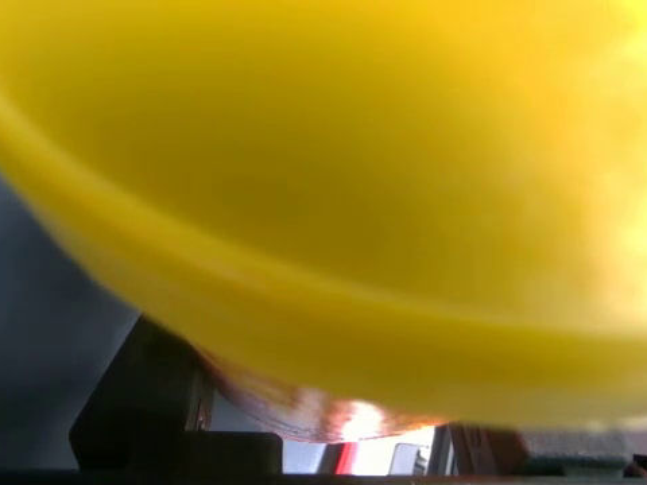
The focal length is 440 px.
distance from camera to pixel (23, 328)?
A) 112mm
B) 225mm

B

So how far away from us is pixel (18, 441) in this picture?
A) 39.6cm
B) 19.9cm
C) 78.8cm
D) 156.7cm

B

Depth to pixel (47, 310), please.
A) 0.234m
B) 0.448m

A

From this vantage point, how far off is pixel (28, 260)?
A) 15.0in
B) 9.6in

B

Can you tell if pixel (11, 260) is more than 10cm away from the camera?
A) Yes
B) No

A

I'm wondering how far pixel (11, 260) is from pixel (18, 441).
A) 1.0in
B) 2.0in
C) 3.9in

C

